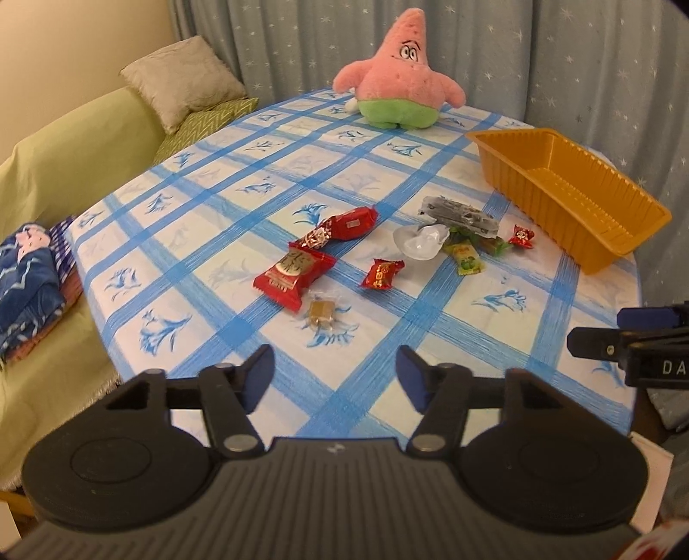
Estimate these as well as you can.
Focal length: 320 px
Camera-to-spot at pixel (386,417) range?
0.208 m.

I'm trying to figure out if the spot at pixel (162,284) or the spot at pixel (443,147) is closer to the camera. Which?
The spot at pixel (162,284).

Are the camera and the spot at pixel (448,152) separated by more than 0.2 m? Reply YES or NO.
YES.

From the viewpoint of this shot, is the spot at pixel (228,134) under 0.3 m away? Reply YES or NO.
NO.

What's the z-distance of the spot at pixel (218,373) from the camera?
0.090 m.

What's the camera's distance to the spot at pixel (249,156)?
0.523 m.

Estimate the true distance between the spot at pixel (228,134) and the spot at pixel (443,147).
0.436 m.

